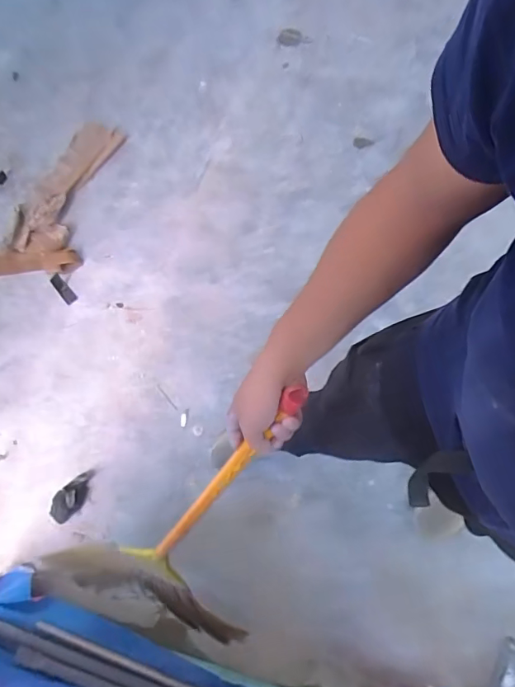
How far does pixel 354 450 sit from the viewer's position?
77.2 cm

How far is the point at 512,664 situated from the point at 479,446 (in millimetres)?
1157

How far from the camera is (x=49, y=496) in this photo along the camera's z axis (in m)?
1.34

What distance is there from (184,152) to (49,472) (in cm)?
110.7

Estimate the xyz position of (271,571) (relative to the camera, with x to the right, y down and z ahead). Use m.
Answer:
(0.036, 0.602, 1.246)

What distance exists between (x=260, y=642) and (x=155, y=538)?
1.236ft

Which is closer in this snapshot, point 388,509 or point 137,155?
point 388,509

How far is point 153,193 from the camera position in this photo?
1.59 metres

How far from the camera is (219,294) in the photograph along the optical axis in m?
1.45

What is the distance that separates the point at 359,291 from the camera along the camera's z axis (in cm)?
47.4

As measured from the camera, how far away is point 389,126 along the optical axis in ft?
5.23

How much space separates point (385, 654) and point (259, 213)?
1330mm

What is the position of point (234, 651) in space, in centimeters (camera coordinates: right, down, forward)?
(-5.6, 76.6, 117.0)

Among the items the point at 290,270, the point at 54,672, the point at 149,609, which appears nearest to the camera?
the point at 54,672

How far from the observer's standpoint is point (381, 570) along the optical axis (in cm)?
125.9

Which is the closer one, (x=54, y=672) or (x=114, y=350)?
(x=54, y=672)

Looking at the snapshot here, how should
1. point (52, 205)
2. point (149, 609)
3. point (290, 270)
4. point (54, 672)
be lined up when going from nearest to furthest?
point (54, 672), point (149, 609), point (290, 270), point (52, 205)

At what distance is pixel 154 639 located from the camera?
3.968 feet

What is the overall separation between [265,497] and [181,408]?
356 mm

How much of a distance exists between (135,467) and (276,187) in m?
1.02

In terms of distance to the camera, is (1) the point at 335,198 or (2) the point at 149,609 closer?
(2) the point at 149,609

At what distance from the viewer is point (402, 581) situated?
1249 millimetres

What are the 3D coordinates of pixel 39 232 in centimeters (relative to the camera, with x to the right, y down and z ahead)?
(-70.0, -35.5, 154.4)
